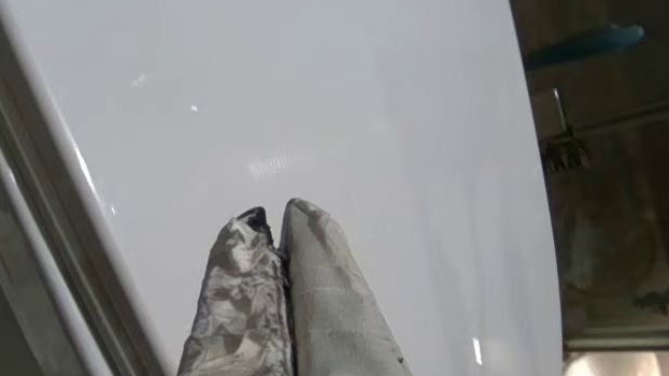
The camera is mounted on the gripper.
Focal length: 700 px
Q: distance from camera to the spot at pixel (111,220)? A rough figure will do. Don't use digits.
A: Twelve inches.
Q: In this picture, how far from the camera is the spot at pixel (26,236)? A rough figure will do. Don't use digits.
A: Twelve inches.
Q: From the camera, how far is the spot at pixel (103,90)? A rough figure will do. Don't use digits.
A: Twelve inches.
